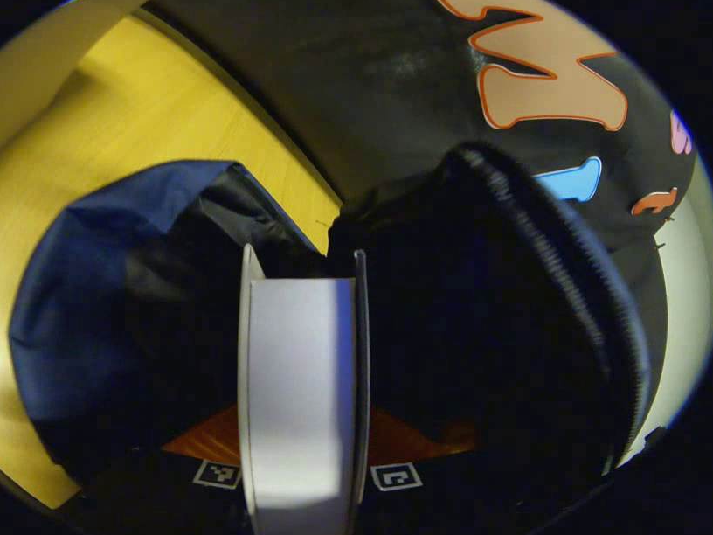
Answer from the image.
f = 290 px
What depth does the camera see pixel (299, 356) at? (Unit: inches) Somewhere near 2.7 inches.
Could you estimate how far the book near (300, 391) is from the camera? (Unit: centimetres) The book near (300, 391) sits about 6.4 centimetres away.
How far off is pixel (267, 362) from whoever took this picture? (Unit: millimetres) It's roughly 66 millimetres from the lens.
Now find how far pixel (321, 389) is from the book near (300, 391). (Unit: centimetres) It's about 0.6 centimetres.
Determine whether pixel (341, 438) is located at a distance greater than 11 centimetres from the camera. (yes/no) no
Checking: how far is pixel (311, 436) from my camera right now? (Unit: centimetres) Approximately 6.0 centimetres.
